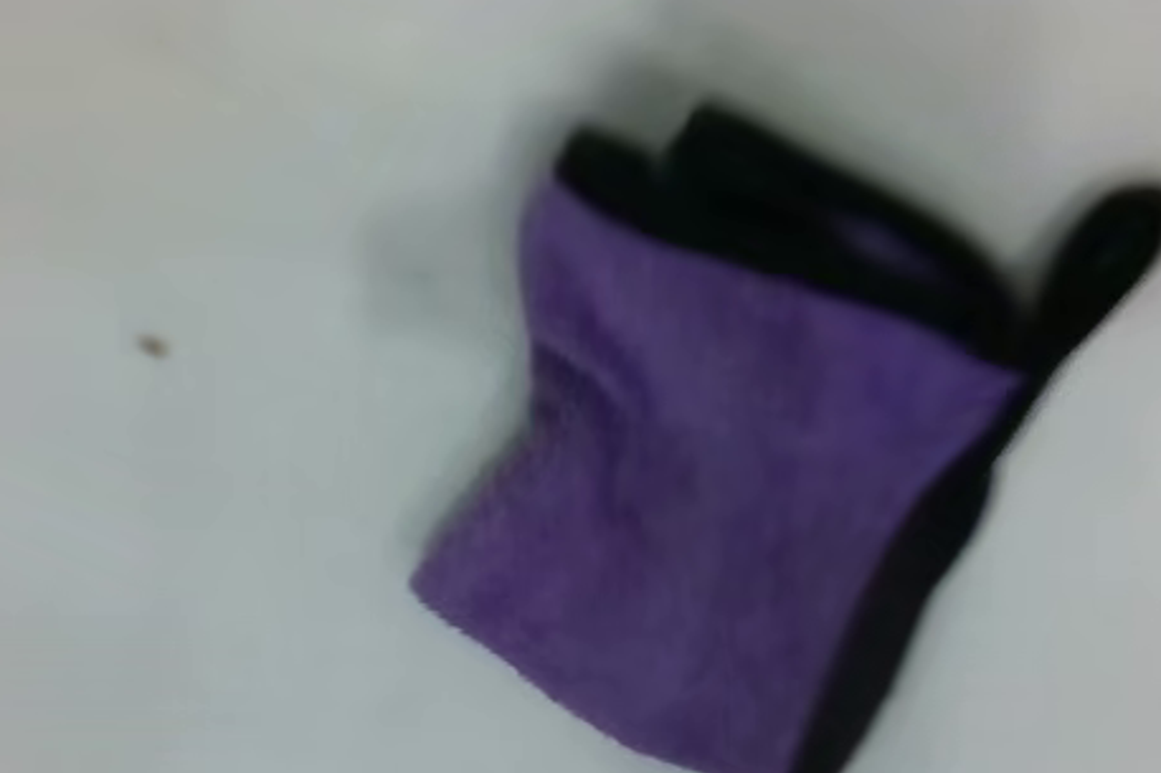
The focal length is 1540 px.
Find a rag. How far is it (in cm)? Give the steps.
Position in the image: (746, 520)
Edge pixels: (557, 701), (871, 183)
Span in pixels = sqrt((871 - 557)**2 + (701 - 183)**2) = 606 px
Real span ~ 13.2 cm
Distance = focal length * real span / span in pixels = 1540 * 13.2 / 606 = 33.5 cm
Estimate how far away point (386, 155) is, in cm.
30.9
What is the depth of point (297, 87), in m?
0.30
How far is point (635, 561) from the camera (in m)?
0.34
